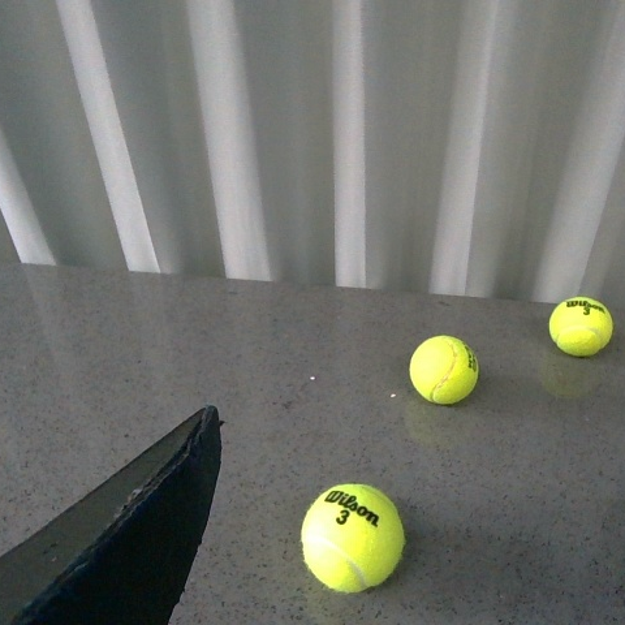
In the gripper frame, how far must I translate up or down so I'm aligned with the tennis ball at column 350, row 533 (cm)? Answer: 21.0 cm down.
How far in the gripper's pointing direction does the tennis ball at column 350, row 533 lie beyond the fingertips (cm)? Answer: 13.8 cm.
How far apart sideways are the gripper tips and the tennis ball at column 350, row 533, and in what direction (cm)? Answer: 2.8 cm to the left.
